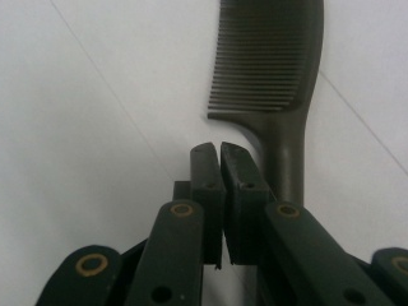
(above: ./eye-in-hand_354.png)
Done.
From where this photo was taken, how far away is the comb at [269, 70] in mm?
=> Around 133 mm
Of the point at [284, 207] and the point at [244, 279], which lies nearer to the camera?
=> The point at [284, 207]
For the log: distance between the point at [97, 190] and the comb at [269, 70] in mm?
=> Around 103 mm
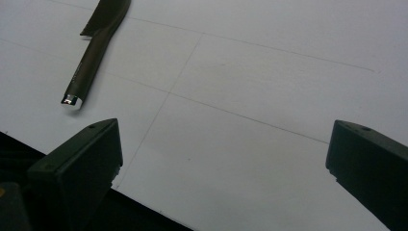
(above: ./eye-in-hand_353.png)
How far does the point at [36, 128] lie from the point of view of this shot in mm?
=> Around 230 mm
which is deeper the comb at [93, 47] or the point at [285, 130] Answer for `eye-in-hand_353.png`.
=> The comb at [93, 47]
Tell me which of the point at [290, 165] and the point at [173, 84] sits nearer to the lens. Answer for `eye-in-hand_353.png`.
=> The point at [290, 165]
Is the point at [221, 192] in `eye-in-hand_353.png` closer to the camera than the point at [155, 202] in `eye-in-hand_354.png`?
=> No
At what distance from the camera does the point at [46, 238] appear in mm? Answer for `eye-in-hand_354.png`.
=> Around 134 mm
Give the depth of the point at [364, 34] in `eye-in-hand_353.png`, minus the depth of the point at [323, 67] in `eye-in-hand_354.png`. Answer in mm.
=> 89 mm
